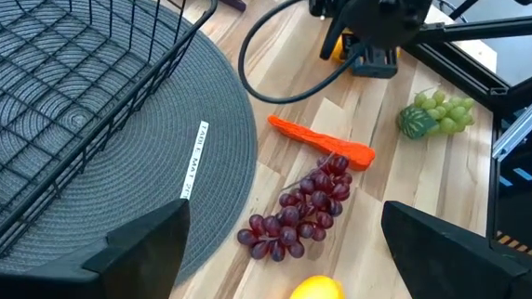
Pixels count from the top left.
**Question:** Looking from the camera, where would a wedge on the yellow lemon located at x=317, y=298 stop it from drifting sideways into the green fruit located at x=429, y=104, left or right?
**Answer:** right

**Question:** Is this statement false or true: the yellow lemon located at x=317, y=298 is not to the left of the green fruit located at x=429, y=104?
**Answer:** false

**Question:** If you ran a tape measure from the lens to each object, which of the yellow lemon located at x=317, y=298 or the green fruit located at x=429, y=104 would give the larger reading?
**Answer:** the green fruit

